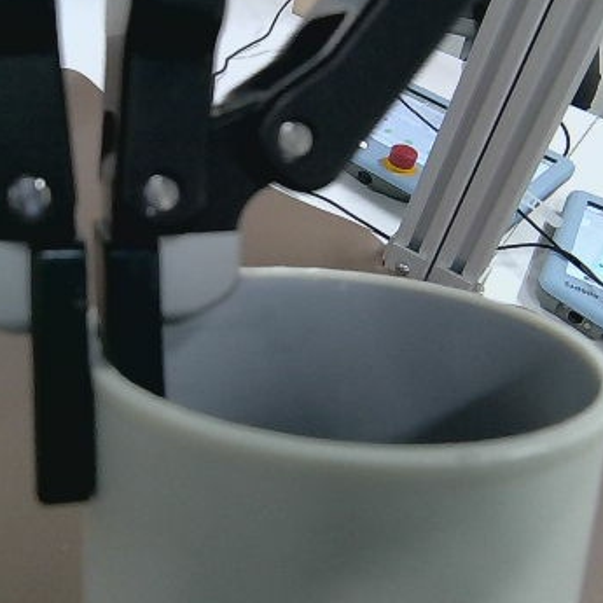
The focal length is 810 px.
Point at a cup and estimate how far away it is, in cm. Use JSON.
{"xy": [355, 488], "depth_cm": 10.4}
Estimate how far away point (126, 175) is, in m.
0.117
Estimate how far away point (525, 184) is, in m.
0.499
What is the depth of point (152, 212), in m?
0.119
